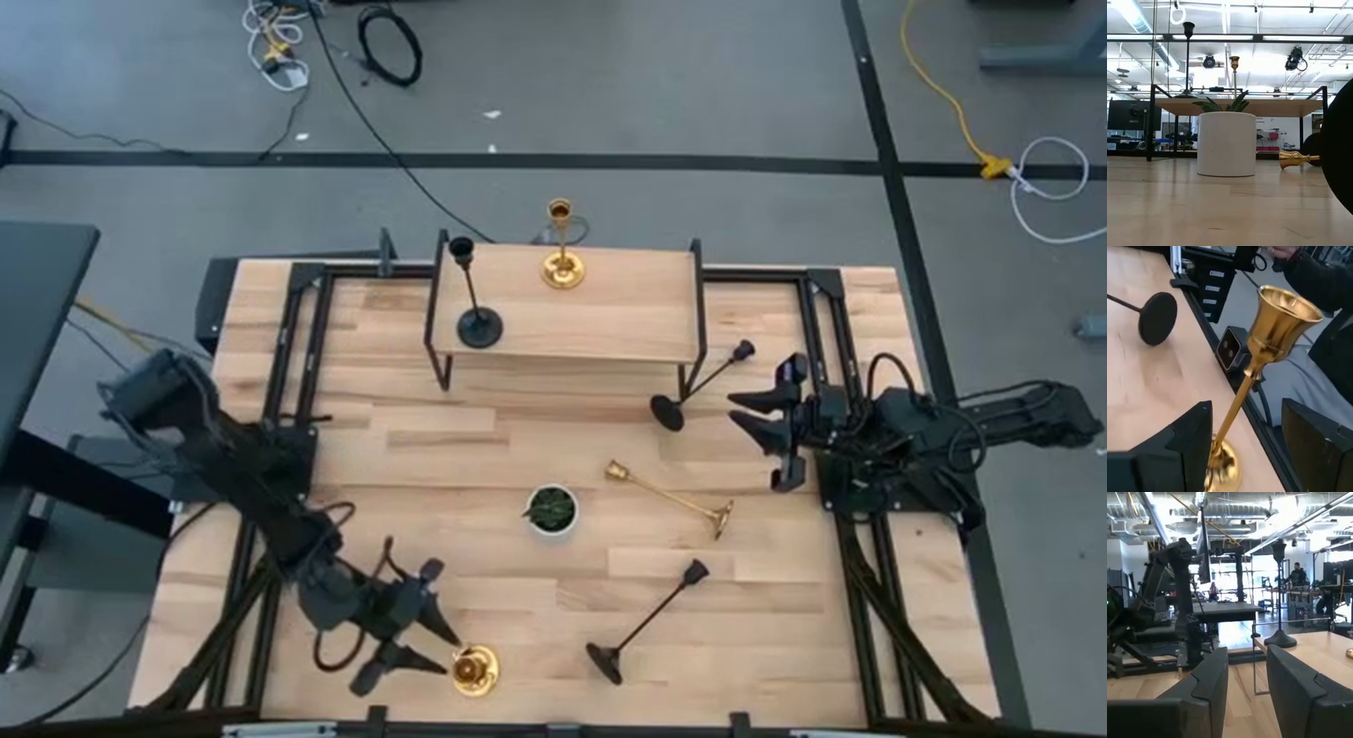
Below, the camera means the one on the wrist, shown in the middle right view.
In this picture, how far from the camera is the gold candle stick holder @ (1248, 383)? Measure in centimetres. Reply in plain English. The depth of the gold candle stick holder @ (1248, 383) is 13.1 cm.
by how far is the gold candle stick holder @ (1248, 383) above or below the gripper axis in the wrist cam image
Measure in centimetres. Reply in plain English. In the eye-in-hand camera, the up/down gap between the gripper's aim and the gold candle stick holder @ (1248, 383) is 0.4 cm up.
